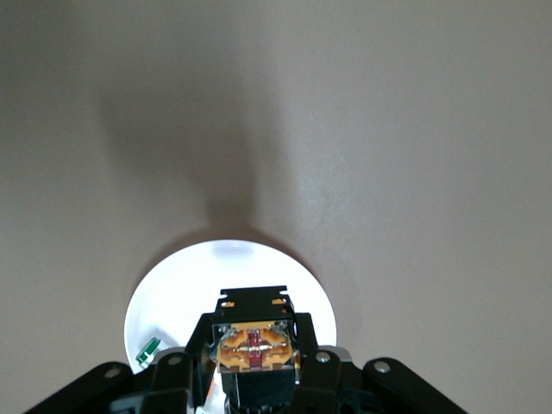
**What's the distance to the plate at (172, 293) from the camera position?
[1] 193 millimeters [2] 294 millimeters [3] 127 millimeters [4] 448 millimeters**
[2]

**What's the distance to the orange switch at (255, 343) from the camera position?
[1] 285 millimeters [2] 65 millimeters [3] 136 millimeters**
[3]

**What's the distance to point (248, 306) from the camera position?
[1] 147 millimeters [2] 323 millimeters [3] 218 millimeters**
[1]

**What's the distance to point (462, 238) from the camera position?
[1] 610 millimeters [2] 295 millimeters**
[2]

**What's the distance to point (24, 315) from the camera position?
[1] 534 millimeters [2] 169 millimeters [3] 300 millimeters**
[3]

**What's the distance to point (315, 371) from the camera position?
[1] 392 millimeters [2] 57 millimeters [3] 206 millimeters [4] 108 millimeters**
[4]

